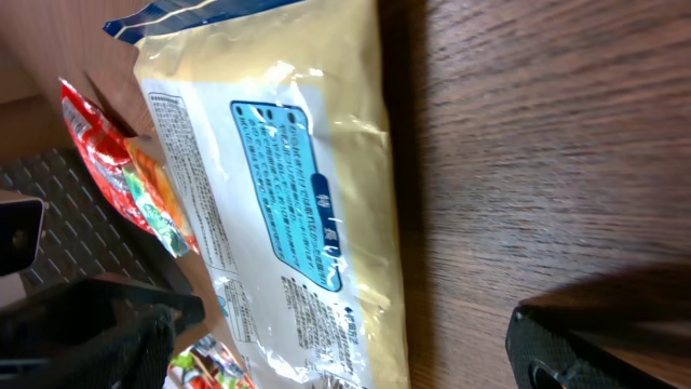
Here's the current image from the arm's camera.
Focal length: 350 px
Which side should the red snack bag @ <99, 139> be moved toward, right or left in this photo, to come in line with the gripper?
Right
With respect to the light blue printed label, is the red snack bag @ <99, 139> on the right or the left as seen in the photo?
Left
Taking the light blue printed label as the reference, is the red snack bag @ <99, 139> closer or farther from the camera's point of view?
Farther
